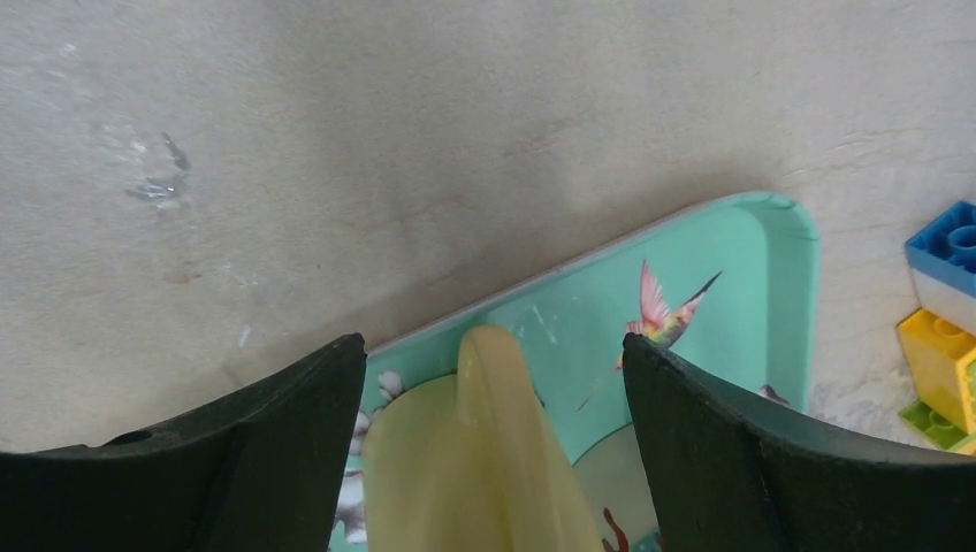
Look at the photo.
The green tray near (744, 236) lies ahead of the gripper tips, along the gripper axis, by 0.07 meters.
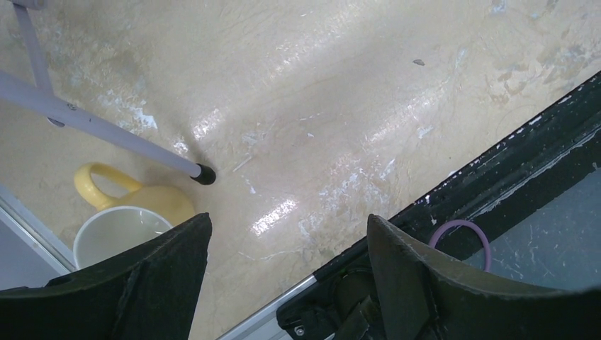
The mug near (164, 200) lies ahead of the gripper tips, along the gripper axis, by 0.09 meters.
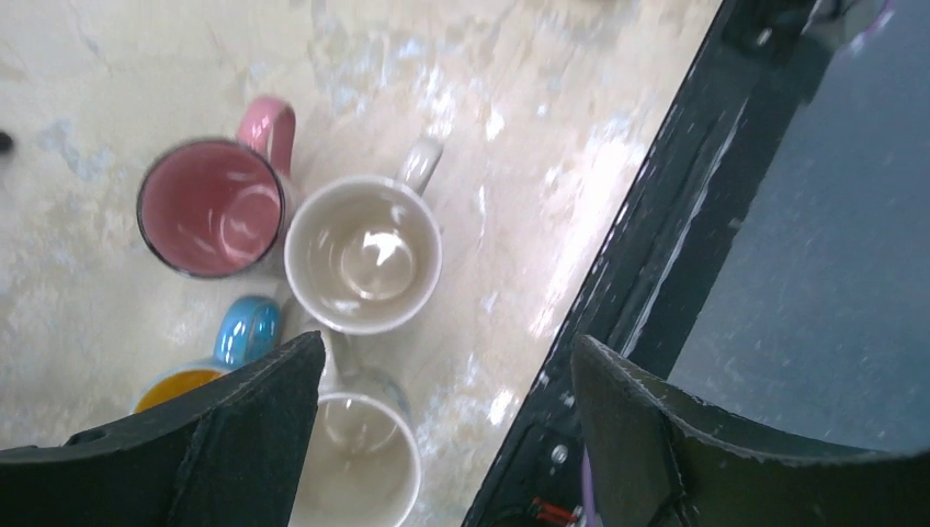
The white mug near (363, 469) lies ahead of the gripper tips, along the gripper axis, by 0.05 meters.
